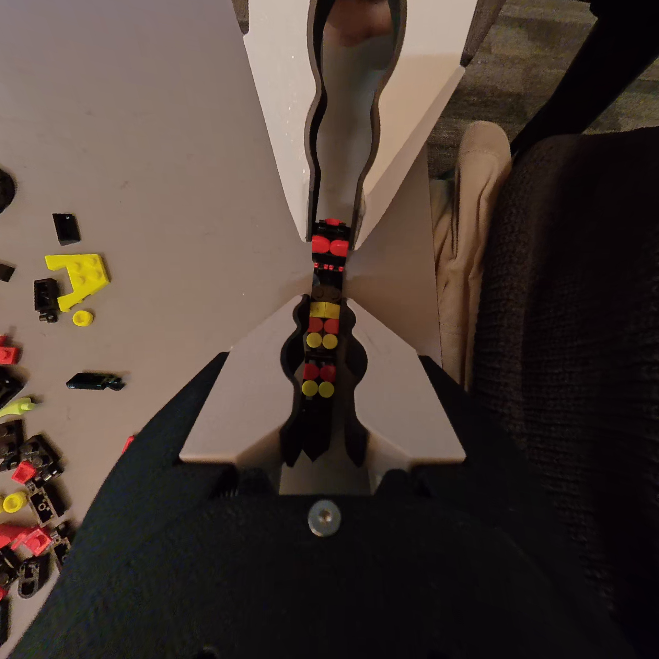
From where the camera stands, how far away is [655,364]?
0.100 m

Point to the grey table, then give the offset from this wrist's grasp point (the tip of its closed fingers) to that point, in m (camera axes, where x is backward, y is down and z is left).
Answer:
[142,125], offset (-0.010, -0.106, 0.110)

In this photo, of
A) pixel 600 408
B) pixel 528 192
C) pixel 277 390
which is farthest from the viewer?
pixel 528 192

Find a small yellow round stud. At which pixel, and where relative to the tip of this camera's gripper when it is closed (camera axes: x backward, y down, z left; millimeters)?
(82, 317), offset (11, 8, 126)

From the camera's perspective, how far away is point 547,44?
112.1 centimetres

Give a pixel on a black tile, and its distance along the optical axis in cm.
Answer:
(66, 228), 14.7 cm

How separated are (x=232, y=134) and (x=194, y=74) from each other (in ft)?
0.156

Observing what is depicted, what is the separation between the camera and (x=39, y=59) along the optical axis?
16.4 cm

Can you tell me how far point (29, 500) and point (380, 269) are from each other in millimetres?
205

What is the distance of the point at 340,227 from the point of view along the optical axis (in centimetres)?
12.0

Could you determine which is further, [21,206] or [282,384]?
[21,206]

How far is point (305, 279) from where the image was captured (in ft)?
0.513

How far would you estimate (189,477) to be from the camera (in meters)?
0.060

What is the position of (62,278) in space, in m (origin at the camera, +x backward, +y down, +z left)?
(-0.146, -0.027, 0.141)

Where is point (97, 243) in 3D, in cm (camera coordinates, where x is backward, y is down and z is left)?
(-15.0, -4.7, 12.6)

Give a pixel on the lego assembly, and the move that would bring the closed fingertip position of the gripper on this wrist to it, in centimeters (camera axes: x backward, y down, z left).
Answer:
(322, 342), offset (1.2, 2.1, 0.3)

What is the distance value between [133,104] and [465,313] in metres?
0.240

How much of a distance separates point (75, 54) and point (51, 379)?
0.634 ft

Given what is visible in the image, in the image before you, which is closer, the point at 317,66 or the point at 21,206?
the point at 317,66

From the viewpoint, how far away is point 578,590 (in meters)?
0.045

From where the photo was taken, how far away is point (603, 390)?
0.113 m
